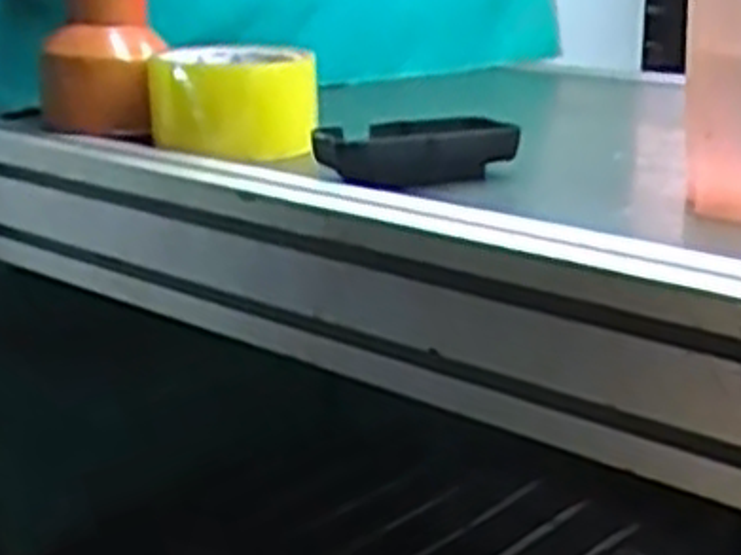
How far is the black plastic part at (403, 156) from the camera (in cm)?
62.3
